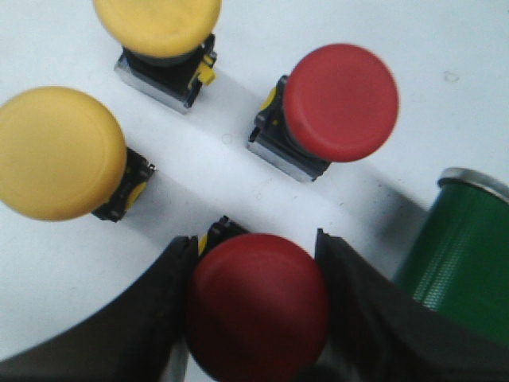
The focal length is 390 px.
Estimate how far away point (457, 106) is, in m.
0.217
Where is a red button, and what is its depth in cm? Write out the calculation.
Location: (339, 97)
Edge pixels: (340, 44), (340, 161)
Apparent span = 161 − 44 = 117 px
Real span ≈ 3.8 cm
Distance = focal length × real span ÷ apparent span = 390 × 3.8 ÷ 117 = 12.7 cm
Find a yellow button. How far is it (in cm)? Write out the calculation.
Location: (64, 151)
Edge pixels: (63, 87), (63, 219)
Apparent span = 219 − 87 = 132 px
Real span ≈ 3.8 cm
Distance = focal length × real span ÷ apparent span = 390 × 3.8 ÷ 132 = 11.2 cm
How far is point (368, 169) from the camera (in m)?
0.206
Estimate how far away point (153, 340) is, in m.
0.075
